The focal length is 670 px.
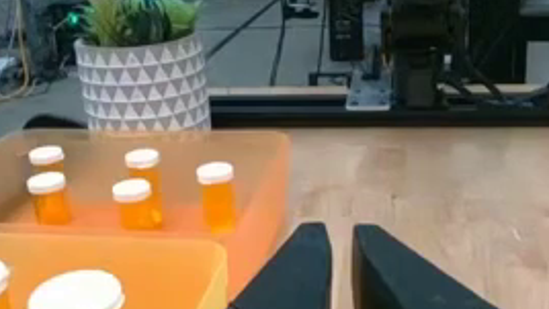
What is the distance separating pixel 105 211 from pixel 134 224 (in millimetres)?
79

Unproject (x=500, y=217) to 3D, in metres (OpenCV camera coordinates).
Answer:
(0.180, 0.050, 0.524)

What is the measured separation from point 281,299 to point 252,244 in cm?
36.7

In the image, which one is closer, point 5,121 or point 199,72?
point 199,72

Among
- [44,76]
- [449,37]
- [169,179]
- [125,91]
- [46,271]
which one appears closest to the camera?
[46,271]

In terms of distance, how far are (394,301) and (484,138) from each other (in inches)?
25.81

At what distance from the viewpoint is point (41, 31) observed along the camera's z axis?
14.951 feet

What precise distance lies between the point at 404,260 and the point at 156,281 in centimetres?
31.4

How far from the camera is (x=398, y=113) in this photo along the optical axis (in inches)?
29.24

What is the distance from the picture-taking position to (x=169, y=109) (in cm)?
66.4

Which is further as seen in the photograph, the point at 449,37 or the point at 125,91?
the point at 449,37

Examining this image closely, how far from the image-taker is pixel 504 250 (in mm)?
476

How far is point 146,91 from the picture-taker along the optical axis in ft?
2.134

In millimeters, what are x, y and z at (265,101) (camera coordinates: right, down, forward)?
(-11, -66, 823)

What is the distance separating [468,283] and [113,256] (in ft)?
0.755

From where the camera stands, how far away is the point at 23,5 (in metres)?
4.403

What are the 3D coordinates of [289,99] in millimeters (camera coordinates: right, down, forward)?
(19, -69, 822)

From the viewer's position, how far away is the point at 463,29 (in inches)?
28.09

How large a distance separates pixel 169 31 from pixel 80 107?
11.076 ft

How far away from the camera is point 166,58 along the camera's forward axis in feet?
2.130

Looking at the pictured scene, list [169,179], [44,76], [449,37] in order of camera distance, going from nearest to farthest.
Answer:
[169,179] → [449,37] → [44,76]

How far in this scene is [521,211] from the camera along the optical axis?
1.752 ft
